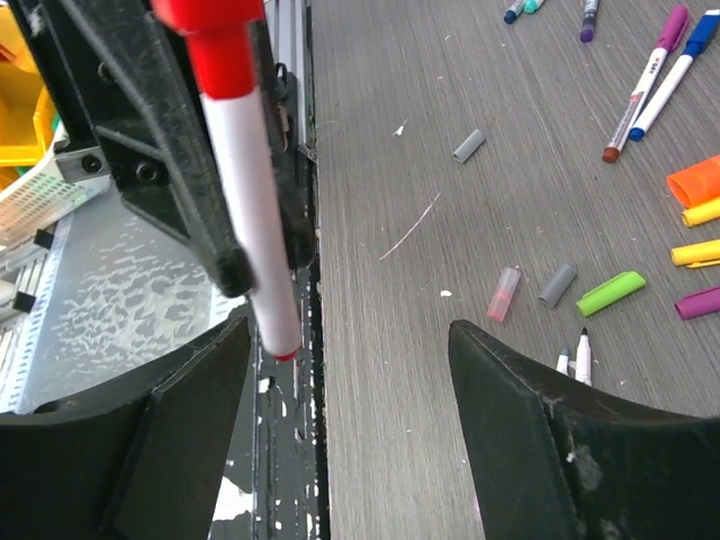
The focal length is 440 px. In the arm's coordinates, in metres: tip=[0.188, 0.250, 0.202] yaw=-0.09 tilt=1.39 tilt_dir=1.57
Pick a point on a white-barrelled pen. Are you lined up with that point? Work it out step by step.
White-barrelled pen: at (583, 357)
Going straight down, the gripper lands at: (347, 328)
Error right in the picture ≈ 0.076 m
Error up in the picture ≈ 0.031 m (measured in the arm's xy plane; from this camera angle, the point appears below the landing spot)
Picture right, in the arm's axes = (cos(yaw), sin(yaw)) = (cos(-0.09), sin(-0.09)) = (0.996, -0.090)
Picture up, in the arm's axes = (-sin(yaw), cos(yaw)) = (0.090, 0.996)
Move = error right * picture right + error up * picture up = 0.076 * (0.996, -0.090) + 0.031 * (0.090, 0.996) = (0.078, 0.024) m
New position = tip + move = (0.188, 0.250) + (0.078, 0.024) = (0.266, 0.274) m
Distance to move = sqrt(0.078^2 + 0.024^2) = 0.082 m
Lined up (within 0.02 m)? 0.082 >= 0.02, so no
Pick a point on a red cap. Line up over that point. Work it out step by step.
Red cap: at (214, 25)
Going straight down, the gripper lands at: (347, 328)
Error right in the picture ≈ 0.029 m (measured in the arm's xy plane; from this camera angle, the point appears left of the landing spot)
Error up in the picture ≈ 0.006 m
Picture right, in the arm's axes = (cos(yaw), sin(yaw)) = (cos(-0.09), sin(-0.09)) = (0.996, -0.090)
Picture up, in the arm's axes = (-sin(yaw), cos(yaw)) = (0.090, 0.996)
Move = error right * picture right + error up * picture up = 0.029 * (0.996, -0.090) + 0.006 * (0.090, 0.996) = (0.029, 0.003) m
New position = tip + move = (0.188, 0.250) + (0.029, 0.003) = (0.217, 0.253) m
Distance to move = sqrt(0.029^2 + 0.003^2) = 0.029 m
Lined up to begin with (within 0.02 m)? 0.029 >= 0.02, so no
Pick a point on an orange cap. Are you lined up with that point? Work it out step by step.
Orange cap: at (693, 185)
Going straight down, the gripper lands at: (347, 328)
Error right in the picture ≈ 0.162 m
Error up in the picture ≈ 0.129 m
Picture right, in the arm's axes = (cos(yaw), sin(yaw)) = (cos(-0.09), sin(-0.09)) = (0.996, -0.090)
Picture up, in the arm's axes = (-sin(yaw), cos(yaw)) = (0.090, 0.996)
Move = error right * picture right + error up * picture up = 0.162 * (0.996, -0.090) + 0.129 * (0.090, 0.996) = (0.173, 0.114) m
New position = tip + move = (0.188, 0.250) + (0.173, 0.114) = (0.361, 0.364) m
Distance to move = sqrt(0.173^2 + 0.114^2) = 0.207 m
Lined up (within 0.02 m)? 0.207 >= 0.02, so no
